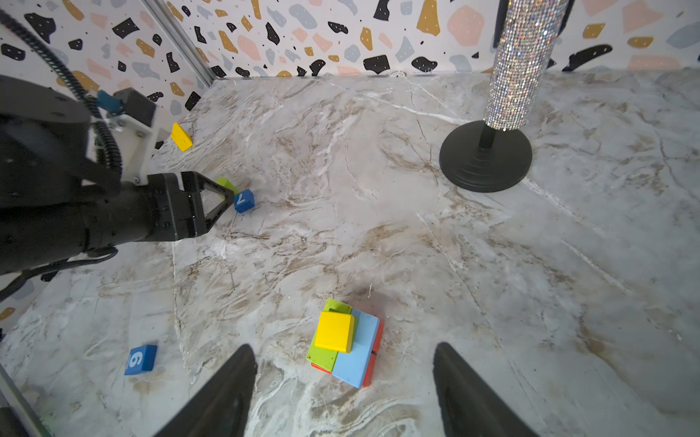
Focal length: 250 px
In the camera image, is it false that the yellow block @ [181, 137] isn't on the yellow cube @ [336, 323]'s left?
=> yes
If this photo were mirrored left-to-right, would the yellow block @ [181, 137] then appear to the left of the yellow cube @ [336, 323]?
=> no
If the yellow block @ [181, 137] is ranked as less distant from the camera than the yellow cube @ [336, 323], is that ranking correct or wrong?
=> wrong
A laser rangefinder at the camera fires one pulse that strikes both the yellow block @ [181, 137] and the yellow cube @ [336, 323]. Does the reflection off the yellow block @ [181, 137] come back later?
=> yes
